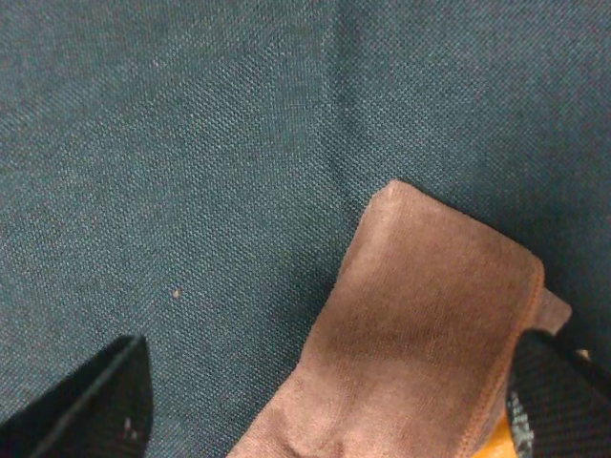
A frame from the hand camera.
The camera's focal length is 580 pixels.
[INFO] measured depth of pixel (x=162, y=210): 0.26 m.
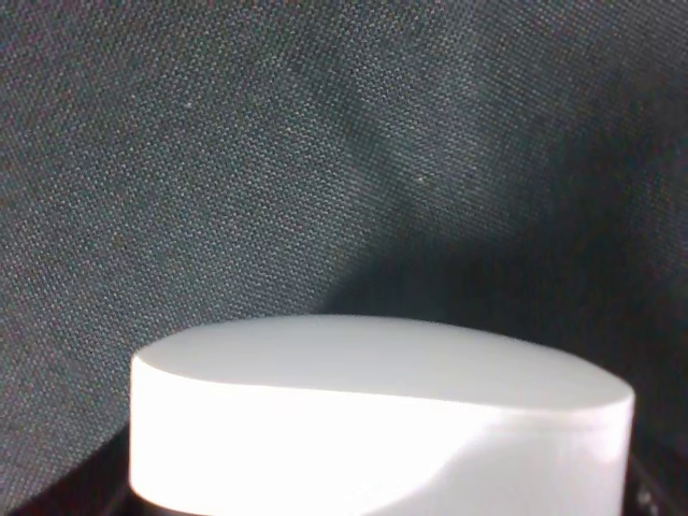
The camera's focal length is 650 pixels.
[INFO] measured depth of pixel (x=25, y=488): 0.22 m.
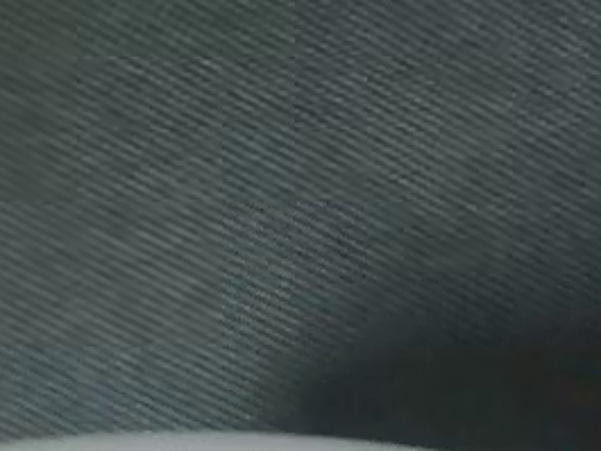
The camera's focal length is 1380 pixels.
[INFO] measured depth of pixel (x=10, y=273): 0.26 m.
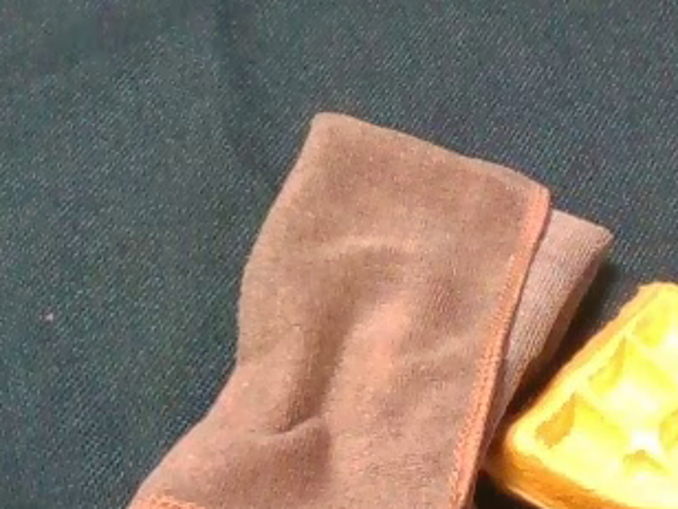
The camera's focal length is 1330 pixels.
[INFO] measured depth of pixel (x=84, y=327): 0.41 m.
